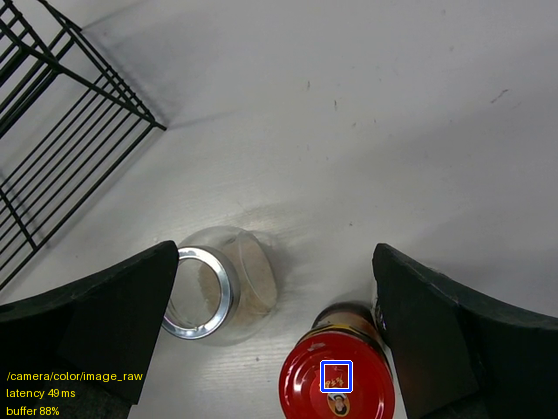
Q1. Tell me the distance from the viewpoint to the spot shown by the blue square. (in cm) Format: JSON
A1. {"value_cm": 19.1}

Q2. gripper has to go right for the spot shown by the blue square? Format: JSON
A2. {"value": true}

